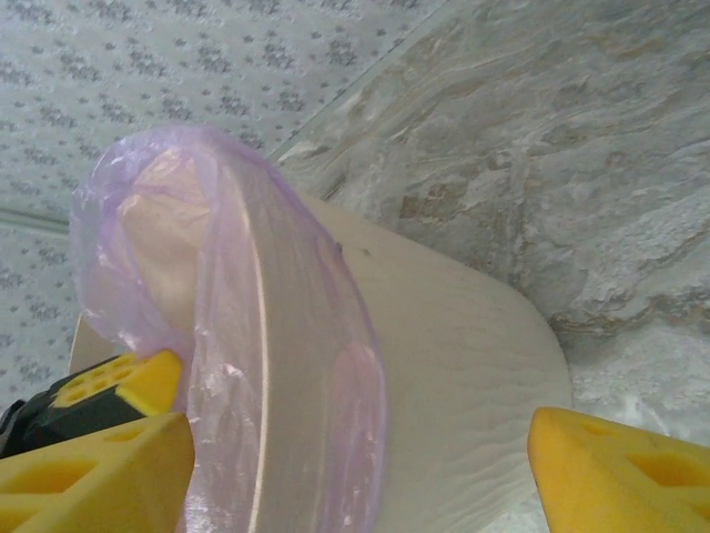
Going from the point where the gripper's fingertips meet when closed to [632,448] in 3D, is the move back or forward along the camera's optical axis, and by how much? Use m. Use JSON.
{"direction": "back", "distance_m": 0.022}

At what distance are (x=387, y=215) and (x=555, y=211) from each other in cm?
20.0

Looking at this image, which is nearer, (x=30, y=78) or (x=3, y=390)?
(x=30, y=78)

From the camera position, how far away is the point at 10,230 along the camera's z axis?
0.83 metres

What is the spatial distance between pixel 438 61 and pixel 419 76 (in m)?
0.03

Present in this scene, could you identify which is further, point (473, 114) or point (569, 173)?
point (473, 114)

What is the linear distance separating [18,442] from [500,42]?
511 millimetres

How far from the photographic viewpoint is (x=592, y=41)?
38.0cm

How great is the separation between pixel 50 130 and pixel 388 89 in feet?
1.72

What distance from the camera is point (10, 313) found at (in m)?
0.79

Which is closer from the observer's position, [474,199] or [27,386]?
[474,199]

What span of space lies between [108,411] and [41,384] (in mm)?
729

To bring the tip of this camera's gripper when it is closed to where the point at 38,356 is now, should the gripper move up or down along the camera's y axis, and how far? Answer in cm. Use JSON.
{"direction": "down", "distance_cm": 13.1}

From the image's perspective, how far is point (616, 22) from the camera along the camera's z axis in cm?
36.7

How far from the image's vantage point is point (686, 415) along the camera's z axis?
291 millimetres

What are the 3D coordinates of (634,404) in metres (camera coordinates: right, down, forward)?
(0.202, 0.100, 0.312)

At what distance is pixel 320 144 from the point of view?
652 mm

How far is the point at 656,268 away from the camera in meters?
0.32

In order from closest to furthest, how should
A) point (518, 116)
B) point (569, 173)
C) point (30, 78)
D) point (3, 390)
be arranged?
point (569, 173) < point (518, 116) < point (30, 78) < point (3, 390)

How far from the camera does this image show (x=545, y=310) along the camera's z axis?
0.37m

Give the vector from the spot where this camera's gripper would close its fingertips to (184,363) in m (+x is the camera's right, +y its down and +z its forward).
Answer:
(-0.105, 0.023, 0.167)

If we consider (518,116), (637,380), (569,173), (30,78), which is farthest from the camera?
(30,78)

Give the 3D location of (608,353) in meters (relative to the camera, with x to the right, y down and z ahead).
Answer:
(0.194, 0.067, 0.330)

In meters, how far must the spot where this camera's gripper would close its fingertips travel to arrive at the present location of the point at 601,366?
0.31

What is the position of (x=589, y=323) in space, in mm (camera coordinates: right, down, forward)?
(186, 45, 344)

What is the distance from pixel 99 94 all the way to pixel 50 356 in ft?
1.66

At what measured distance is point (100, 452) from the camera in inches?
2.85
